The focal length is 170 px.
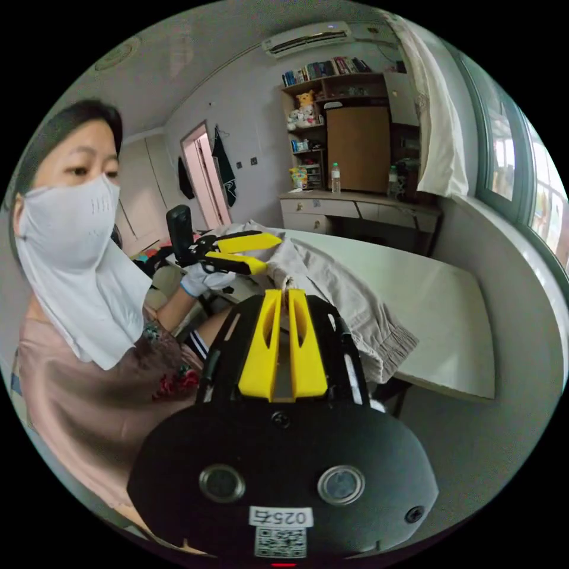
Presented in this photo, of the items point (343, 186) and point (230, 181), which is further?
point (230, 181)

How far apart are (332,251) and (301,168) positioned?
62.29 inches

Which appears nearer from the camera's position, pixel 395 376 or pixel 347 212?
pixel 395 376

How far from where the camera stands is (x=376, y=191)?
1212mm

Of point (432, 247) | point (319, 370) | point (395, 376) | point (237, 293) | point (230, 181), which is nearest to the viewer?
point (319, 370)

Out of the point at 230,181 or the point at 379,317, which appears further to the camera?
the point at 230,181

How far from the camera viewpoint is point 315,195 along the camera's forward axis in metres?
1.40

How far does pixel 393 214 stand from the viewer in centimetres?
108.5

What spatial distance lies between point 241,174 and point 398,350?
9.752ft

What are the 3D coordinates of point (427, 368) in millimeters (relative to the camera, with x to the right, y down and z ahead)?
(275, 153, 236)

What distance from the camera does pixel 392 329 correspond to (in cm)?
30.5

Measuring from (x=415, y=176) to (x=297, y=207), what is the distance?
1158 mm

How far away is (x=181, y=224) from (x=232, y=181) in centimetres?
287.5

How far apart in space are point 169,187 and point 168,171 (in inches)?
16.17

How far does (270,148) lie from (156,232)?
3198 mm

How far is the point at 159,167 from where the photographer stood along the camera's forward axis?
252.8 cm

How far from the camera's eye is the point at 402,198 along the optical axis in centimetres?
110.5

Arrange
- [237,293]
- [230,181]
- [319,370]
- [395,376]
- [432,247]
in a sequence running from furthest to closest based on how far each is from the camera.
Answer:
[230,181]
[432,247]
[237,293]
[395,376]
[319,370]

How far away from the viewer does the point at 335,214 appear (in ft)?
4.54

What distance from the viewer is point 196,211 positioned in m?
3.43

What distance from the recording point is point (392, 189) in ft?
3.55

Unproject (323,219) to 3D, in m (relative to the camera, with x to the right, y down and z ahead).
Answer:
(0.351, -0.682, 1.481)

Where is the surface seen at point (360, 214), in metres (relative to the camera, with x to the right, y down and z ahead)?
(0.626, -0.649, 1.253)
